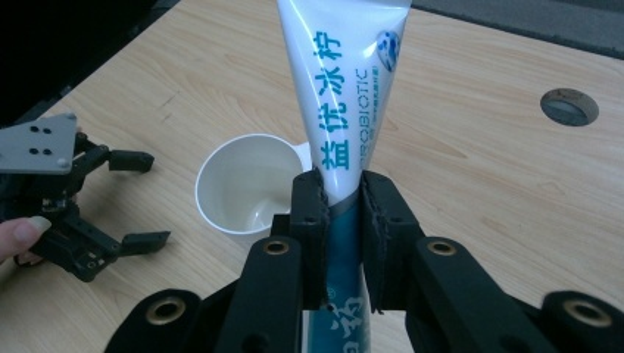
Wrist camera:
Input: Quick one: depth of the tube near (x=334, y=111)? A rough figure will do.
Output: 9 cm
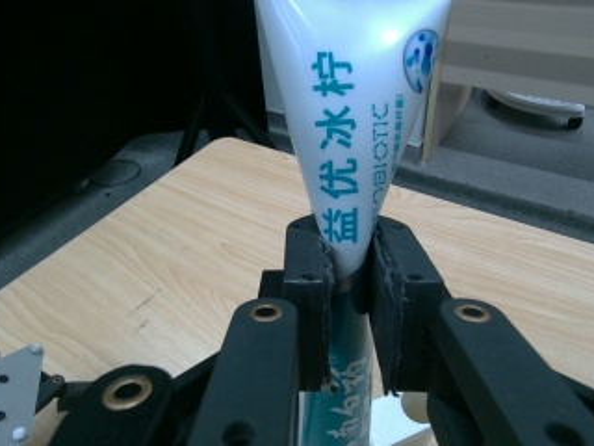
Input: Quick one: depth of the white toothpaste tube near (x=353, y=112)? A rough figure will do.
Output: 7 cm
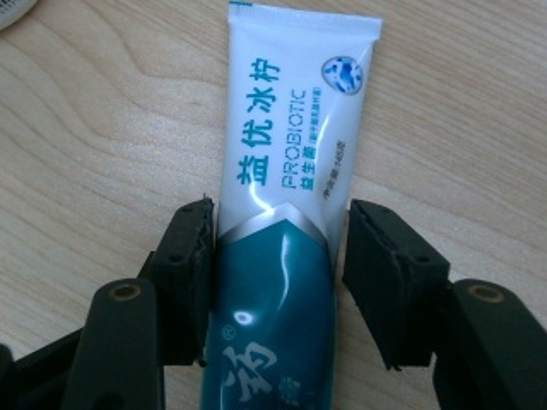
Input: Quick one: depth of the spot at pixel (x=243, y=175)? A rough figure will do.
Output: 10 cm
